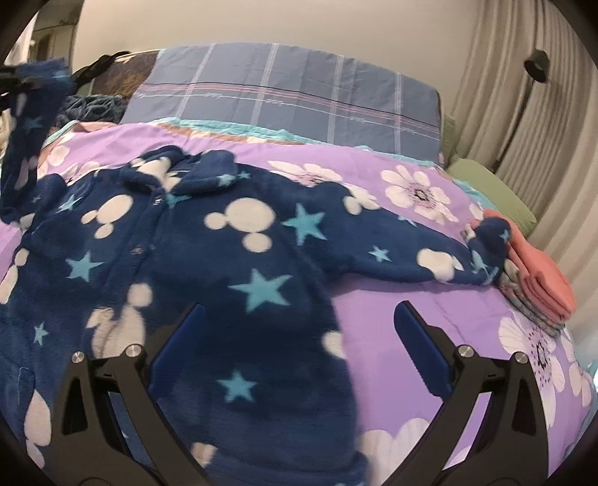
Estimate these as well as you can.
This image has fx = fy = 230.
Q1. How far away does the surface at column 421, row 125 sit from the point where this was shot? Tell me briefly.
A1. I'd say 90.9 centimeters.

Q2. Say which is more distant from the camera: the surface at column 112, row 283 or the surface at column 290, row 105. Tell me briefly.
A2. The surface at column 290, row 105.

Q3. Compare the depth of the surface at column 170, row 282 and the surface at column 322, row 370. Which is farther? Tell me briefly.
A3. The surface at column 170, row 282.

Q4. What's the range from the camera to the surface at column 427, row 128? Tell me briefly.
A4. The surface at column 427, row 128 sits about 91.1 centimeters away.

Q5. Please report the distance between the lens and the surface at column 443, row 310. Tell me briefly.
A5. It's about 21.4 centimeters away.

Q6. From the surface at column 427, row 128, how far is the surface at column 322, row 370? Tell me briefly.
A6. Roughly 116.3 centimeters.

